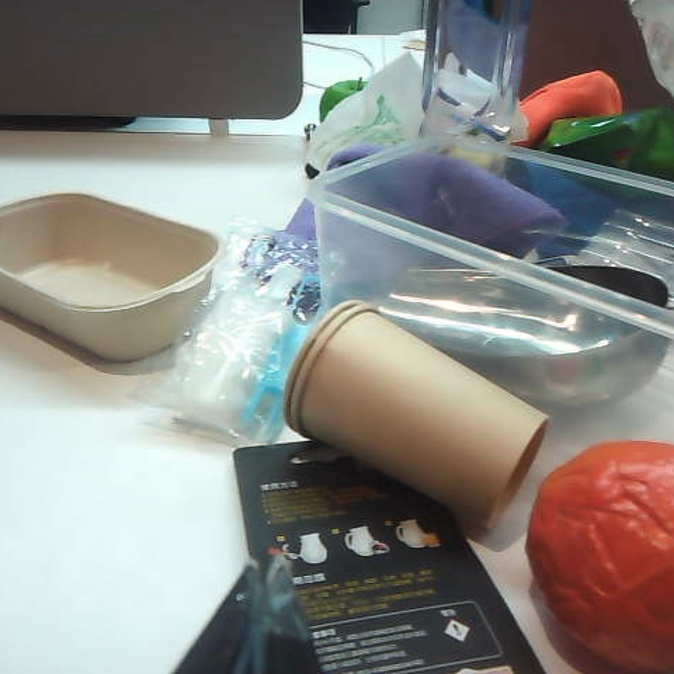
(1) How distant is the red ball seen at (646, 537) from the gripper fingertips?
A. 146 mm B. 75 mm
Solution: A
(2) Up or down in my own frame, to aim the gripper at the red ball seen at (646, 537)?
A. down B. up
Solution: A
